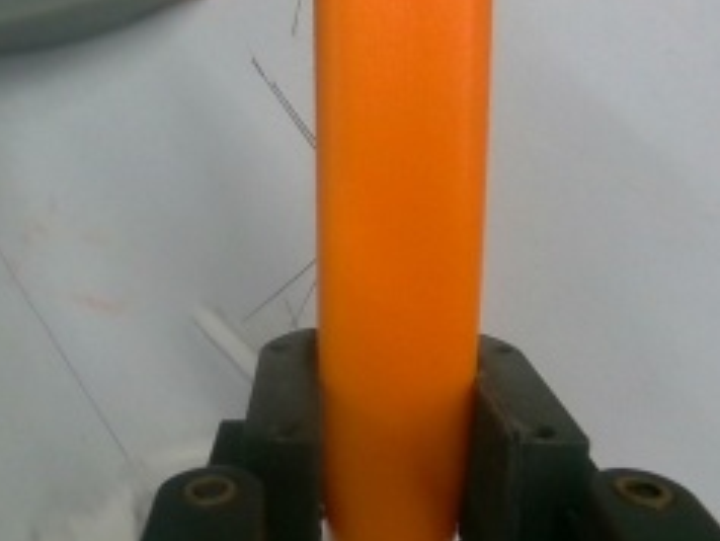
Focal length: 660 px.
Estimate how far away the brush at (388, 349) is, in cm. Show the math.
Real size ≈ 2.1 cm
Endpoints: (317, 349), (475, 349)
Size in the image = 475 − 317 = 158 px
Depth = focal length × real size ÷ size in the image = 660 × 2.1 ÷ 158 = 8.8 cm
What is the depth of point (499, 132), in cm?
24.2
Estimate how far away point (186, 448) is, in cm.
20.9
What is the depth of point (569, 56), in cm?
25.2
